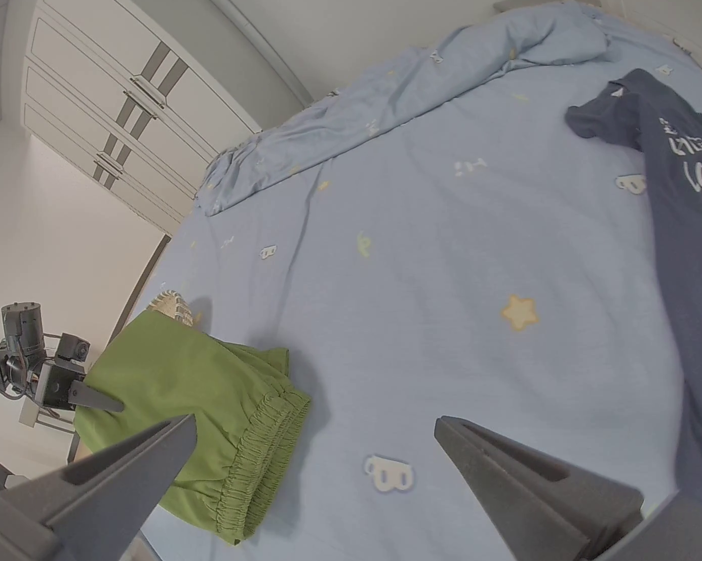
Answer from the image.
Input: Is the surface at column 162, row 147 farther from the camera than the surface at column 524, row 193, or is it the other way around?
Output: That's the surface at column 162, row 147.
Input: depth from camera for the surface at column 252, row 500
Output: Around 19.0 cm.
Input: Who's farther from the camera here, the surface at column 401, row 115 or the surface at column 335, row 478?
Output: I'd go with the surface at column 401, row 115.
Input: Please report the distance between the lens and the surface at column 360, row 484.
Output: It's 21.4 cm away.
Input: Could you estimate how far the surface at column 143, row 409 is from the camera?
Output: Its depth is about 20.8 cm.
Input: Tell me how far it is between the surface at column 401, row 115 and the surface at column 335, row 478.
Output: The distance is about 65.3 cm.
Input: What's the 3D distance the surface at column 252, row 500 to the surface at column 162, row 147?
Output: Around 178.5 cm.
